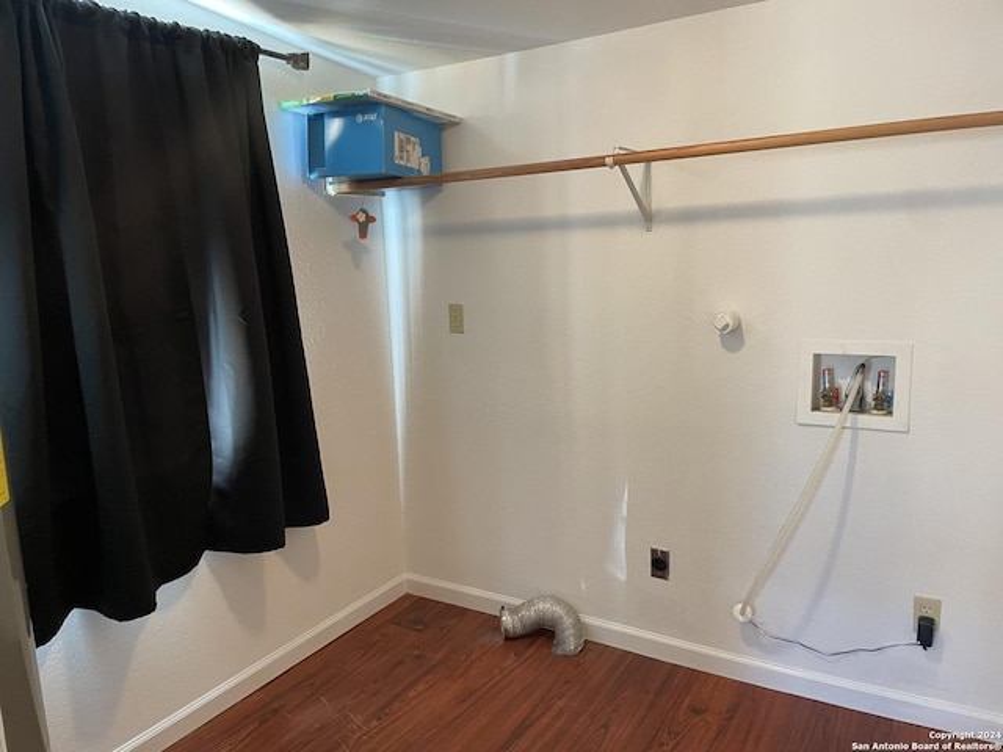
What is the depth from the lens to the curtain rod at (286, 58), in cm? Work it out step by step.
Opposite edges: (259, 54), (310, 58)
Real size parallel to the image plane ~ 16.0 cm
Size in the image = sqrt((310 - 259)**2 + (58 - 54)**2) = 51 px
Focal length ~ 700 px
Depth = focal length * real size / size in the image = 700 * 16.0 / 51 = 219.6 cm
